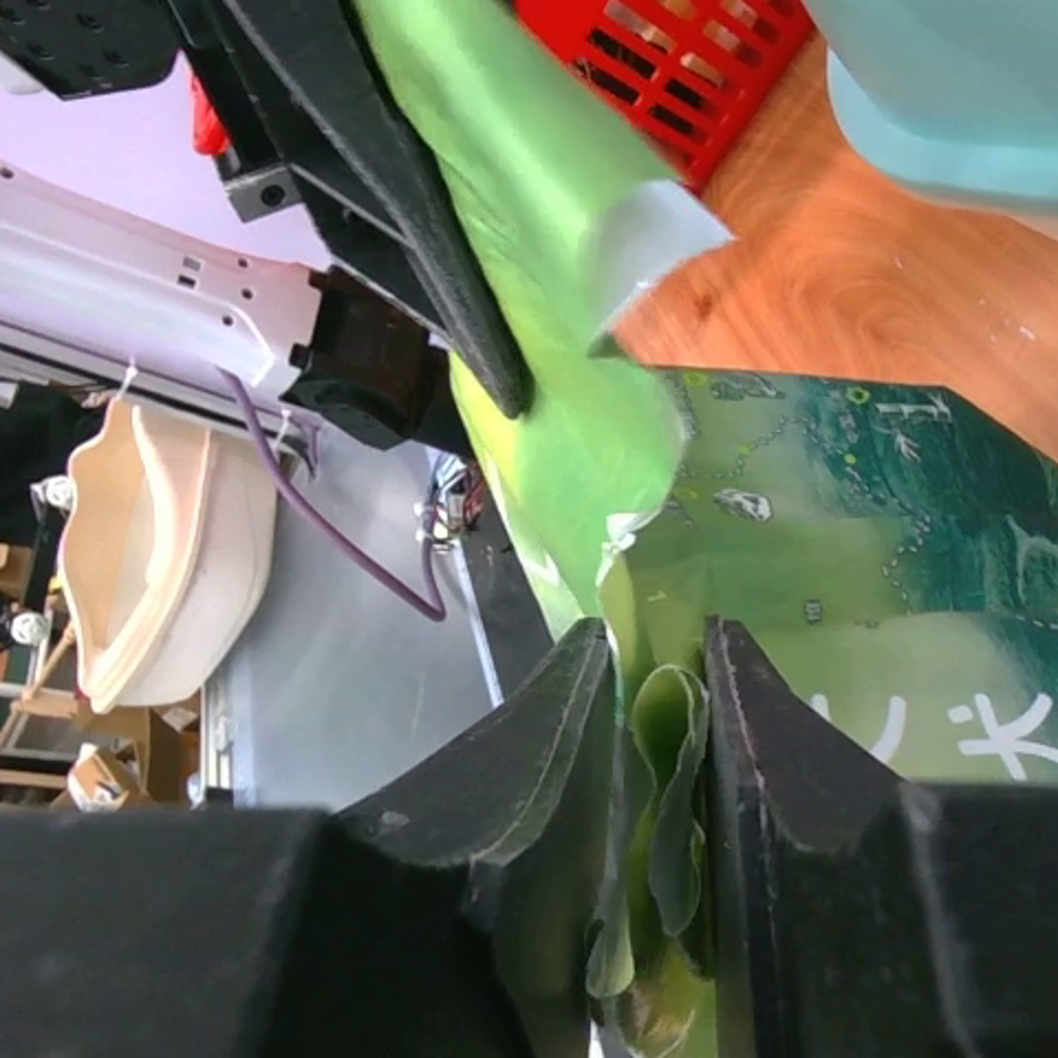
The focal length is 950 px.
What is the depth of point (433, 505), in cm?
68.7
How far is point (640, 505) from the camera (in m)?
0.162
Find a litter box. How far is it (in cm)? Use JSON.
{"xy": [168, 530], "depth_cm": 86.0}
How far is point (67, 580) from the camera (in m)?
1.028
